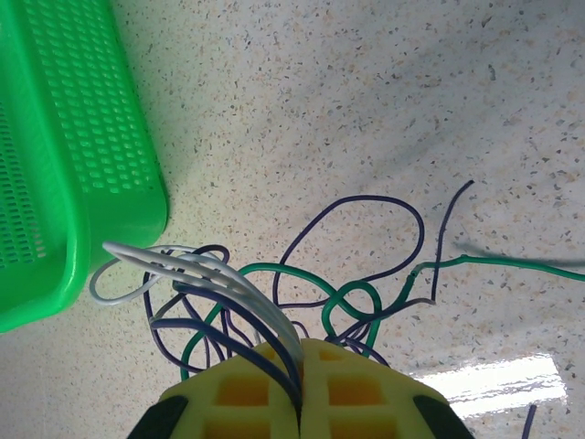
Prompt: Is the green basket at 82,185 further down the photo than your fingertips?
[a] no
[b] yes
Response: [a] no

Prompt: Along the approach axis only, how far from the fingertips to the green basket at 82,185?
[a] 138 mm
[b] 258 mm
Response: [a] 138 mm

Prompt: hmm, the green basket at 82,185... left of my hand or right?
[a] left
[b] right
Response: [a] left

